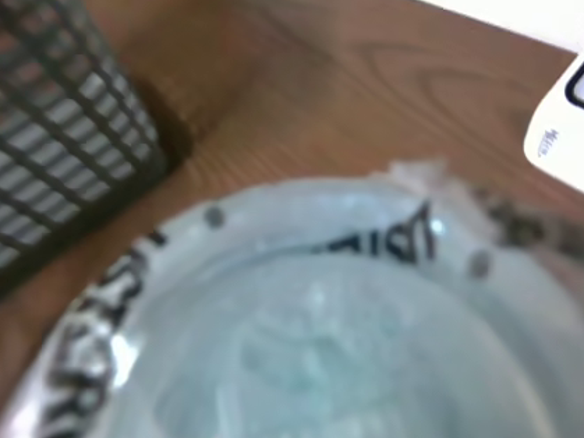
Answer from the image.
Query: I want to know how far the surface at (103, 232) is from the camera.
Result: 0.487 m
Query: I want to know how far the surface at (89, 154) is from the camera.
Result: 0.413 m
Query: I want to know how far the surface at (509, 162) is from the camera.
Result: 0.391 m
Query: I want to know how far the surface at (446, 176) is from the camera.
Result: 0.401 m
